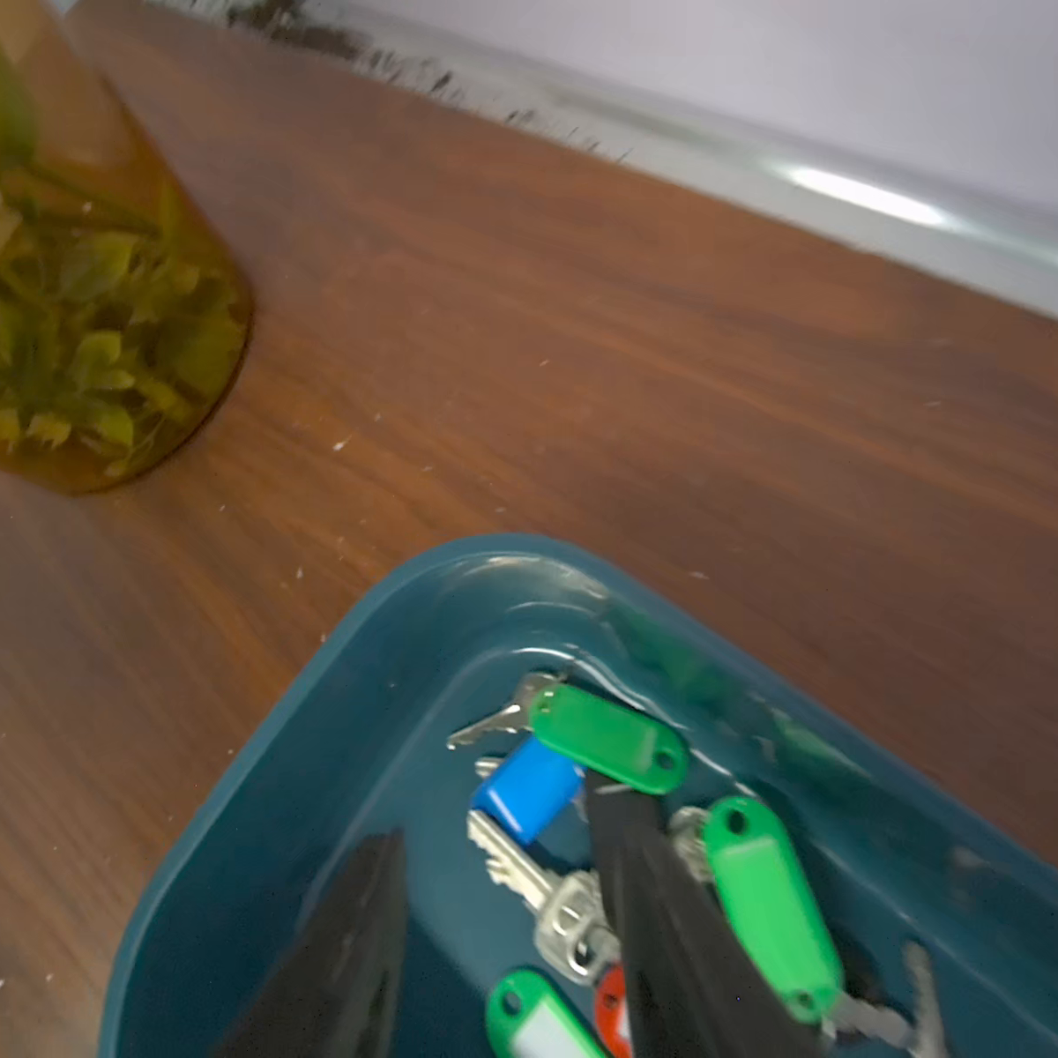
With a dark bar growing down from the image's top, would the green tag located at (517,1001) stay uncovered longer than the blue-tagged key located at (534,784)? Answer: Yes.
Turn the image a quarter turn counterclockwise. Which of the green tag located at (517,1001) or the blue-tagged key located at (534,784) would then be further left? Answer: The blue-tagged key.
